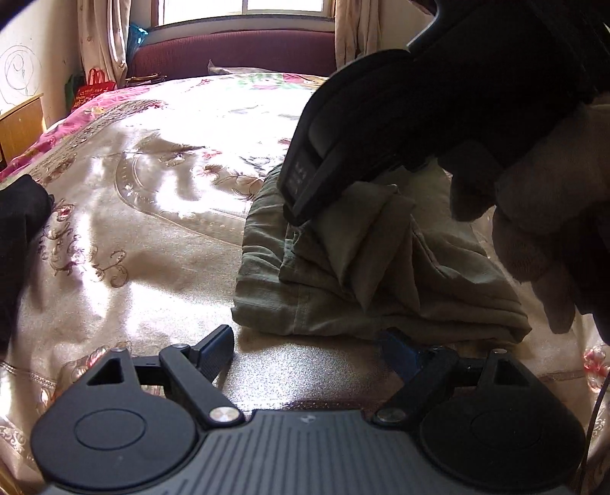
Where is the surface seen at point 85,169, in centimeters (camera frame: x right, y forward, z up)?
(-33.1, 31.2, 14.3)

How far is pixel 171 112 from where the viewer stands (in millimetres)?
511

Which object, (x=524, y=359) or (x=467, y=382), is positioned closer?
(x=467, y=382)

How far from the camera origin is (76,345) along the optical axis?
13.9cm

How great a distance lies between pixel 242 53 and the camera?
1606 millimetres

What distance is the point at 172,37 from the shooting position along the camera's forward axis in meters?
1.469

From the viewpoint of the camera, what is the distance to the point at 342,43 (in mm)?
1630

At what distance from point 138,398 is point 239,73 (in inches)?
77.23

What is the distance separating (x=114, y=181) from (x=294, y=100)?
1.687 ft

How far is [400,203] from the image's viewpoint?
0.420 ft

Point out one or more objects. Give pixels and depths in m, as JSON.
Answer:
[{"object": "floral bedspread", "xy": [153, 236], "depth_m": 0.231}, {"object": "maroon headboard", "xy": [236, 53], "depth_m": 1.597}, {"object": "olive-green pants", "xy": [343, 289], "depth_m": 0.157}]

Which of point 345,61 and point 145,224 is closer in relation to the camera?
point 145,224

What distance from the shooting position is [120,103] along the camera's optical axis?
68.6 centimetres

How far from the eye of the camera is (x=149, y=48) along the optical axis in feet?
4.597

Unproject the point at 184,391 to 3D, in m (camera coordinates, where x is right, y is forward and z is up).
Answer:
(-0.034, 0.069, -0.035)

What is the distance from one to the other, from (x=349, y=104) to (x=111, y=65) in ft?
7.725

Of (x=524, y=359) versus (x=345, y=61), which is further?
(x=345, y=61)

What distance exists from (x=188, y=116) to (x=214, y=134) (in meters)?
0.145
